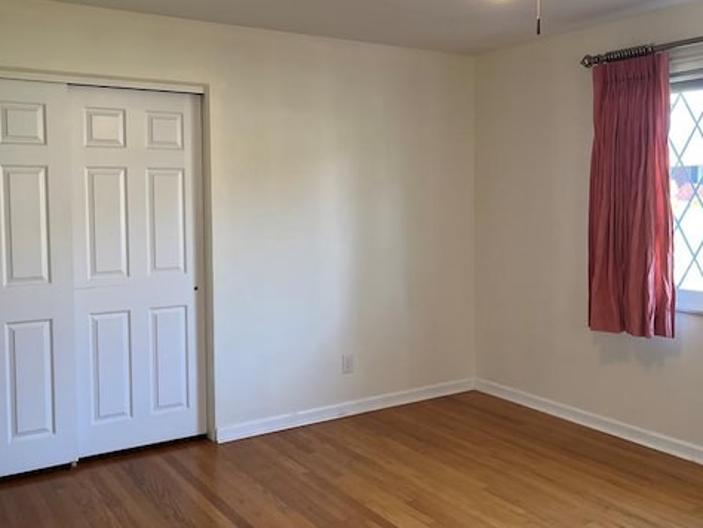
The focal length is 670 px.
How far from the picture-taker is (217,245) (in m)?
3.86

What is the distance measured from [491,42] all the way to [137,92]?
7.38ft

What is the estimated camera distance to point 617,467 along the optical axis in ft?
11.5

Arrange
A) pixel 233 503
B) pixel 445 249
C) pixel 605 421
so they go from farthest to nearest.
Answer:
pixel 445 249, pixel 605 421, pixel 233 503

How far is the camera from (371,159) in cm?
441

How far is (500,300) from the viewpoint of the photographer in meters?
4.73

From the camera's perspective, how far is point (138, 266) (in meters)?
3.72

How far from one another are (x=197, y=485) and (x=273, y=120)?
2074mm

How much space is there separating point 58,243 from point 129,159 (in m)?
0.59

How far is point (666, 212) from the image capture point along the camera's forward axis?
11.5 feet

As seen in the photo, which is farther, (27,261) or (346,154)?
(346,154)

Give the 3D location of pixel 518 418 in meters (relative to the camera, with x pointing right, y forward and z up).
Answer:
(1.06, 4.31, -0.98)

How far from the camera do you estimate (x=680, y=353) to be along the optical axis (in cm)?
362

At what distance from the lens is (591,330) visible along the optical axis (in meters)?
4.01

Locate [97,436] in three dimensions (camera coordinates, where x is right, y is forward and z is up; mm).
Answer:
(-1386, 3684, -939)

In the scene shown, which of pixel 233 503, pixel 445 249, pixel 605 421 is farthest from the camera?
pixel 445 249

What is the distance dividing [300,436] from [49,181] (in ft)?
6.56

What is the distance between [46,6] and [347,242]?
217 centimetres

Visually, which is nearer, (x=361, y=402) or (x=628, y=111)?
(x=628, y=111)

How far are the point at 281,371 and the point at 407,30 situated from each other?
220 centimetres

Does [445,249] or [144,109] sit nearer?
[144,109]

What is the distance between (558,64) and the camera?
4.15m

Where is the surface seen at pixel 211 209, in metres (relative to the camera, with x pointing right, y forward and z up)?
(-0.81, 3.83, 0.31)
